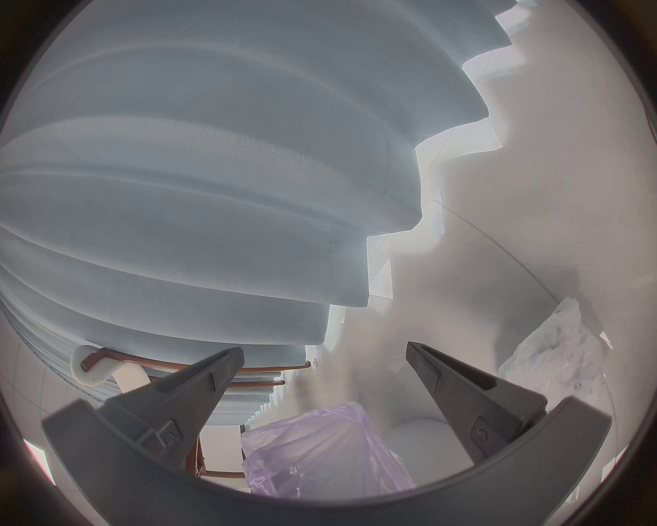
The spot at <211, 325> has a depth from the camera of 0.327 m.
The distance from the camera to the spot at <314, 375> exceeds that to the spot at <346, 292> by 0.228 m.
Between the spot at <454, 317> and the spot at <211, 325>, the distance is 0.449 m.
